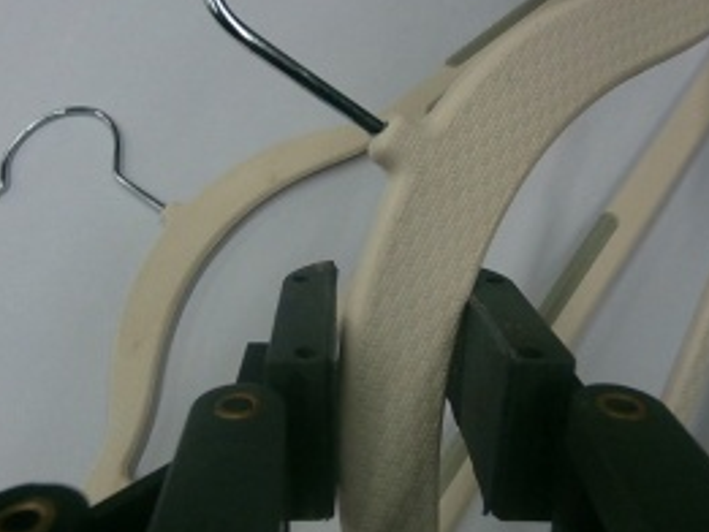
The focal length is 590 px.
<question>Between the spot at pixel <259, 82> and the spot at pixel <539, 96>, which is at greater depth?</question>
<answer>The spot at pixel <259, 82></answer>
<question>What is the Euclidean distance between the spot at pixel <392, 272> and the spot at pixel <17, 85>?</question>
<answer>8.9 inches</answer>
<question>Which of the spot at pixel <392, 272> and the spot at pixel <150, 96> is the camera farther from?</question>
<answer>The spot at pixel <150, 96></answer>
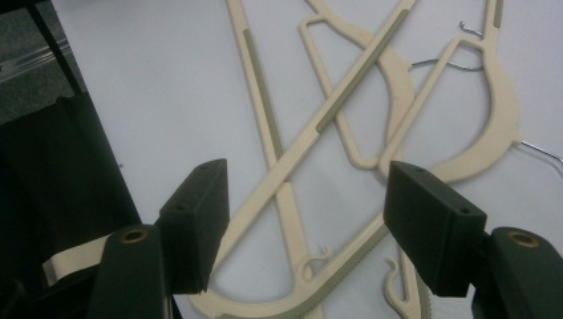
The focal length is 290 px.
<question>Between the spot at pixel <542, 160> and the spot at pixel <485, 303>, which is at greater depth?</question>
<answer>The spot at pixel <542, 160></answer>
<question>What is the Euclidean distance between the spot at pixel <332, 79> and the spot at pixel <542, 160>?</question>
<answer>6.3 inches</answer>
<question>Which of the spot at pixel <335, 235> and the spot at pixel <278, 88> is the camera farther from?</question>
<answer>The spot at pixel <278, 88></answer>
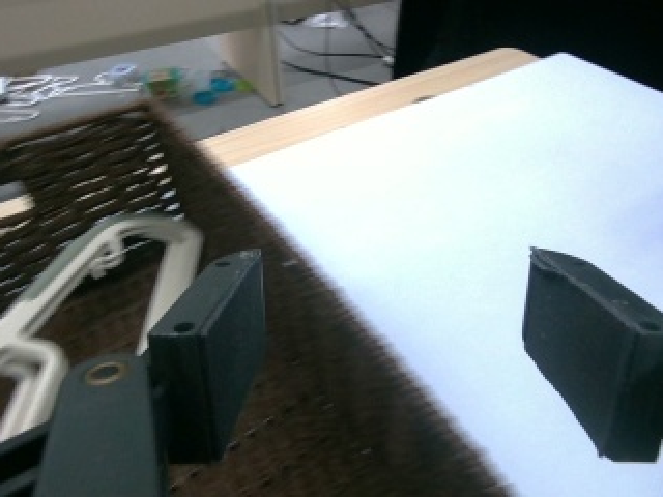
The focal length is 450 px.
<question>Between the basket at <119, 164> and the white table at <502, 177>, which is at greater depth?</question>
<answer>The white table</answer>
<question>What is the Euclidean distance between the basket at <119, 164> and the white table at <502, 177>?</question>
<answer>13.1 inches</answer>
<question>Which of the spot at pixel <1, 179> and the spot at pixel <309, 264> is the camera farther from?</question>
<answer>The spot at pixel <1, 179></answer>
